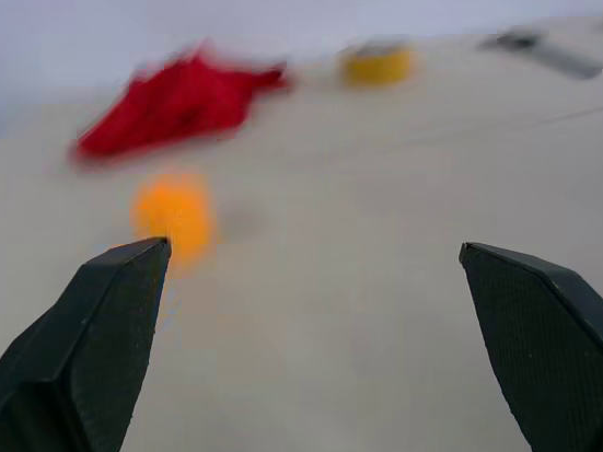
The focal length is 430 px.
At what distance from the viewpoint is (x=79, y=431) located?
0.193ft

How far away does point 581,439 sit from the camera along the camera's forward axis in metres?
0.06

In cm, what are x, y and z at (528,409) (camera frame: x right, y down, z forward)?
(3.9, 3.2, 7.5)

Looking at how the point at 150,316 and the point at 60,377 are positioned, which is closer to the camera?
the point at 60,377

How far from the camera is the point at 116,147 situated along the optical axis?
1.387 ft

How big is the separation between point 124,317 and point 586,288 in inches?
3.05

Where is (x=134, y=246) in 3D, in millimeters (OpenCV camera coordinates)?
(-35, 4, 89)

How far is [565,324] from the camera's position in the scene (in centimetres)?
6.7

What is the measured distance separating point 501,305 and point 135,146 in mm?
405

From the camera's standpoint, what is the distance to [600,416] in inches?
2.40

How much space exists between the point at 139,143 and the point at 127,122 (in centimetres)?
3.9

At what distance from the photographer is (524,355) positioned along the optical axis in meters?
0.08

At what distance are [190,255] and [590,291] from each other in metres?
0.22

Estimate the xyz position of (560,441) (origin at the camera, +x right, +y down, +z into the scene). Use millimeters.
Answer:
(40, 34, 67)

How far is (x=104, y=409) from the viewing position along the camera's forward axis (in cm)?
6.4

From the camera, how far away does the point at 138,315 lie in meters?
0.08

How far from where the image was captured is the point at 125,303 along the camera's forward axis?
72mm

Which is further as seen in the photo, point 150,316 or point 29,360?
point 150,316

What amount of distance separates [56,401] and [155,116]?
15.97 inches
